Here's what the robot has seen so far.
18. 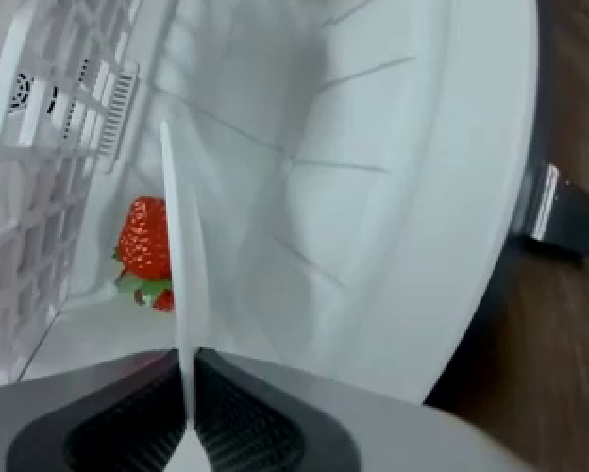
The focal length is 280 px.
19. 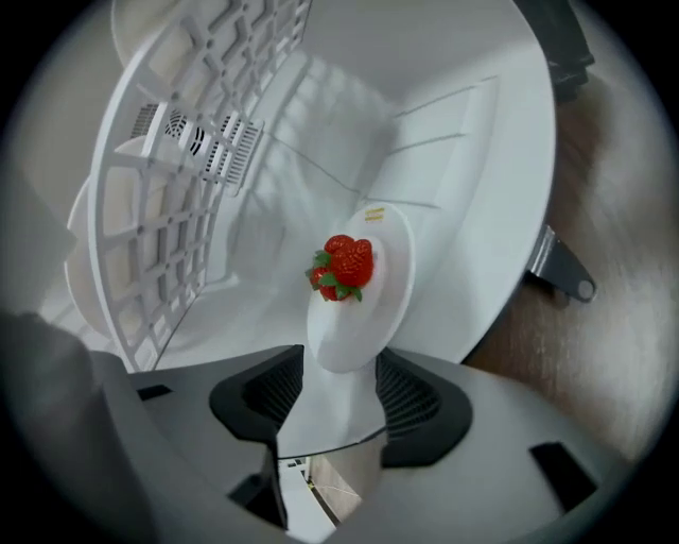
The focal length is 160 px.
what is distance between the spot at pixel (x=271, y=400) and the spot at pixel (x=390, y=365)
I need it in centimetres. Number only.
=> 6.2
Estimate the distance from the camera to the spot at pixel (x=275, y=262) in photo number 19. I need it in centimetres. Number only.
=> 22.1
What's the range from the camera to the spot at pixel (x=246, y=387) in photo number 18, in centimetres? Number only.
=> 8.1
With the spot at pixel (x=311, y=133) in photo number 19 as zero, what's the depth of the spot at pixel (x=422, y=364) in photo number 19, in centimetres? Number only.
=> -10.0
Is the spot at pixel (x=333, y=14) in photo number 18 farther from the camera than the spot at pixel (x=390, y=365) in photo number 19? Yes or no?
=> Yes.
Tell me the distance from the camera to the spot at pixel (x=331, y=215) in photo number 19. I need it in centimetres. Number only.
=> 21.3
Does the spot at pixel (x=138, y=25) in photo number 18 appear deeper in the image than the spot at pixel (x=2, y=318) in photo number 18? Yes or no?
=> Yes.
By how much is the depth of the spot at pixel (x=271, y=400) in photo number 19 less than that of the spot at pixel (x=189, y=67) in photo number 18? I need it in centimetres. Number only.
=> 15.6
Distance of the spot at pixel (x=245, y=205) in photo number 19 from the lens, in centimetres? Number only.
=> 18.2
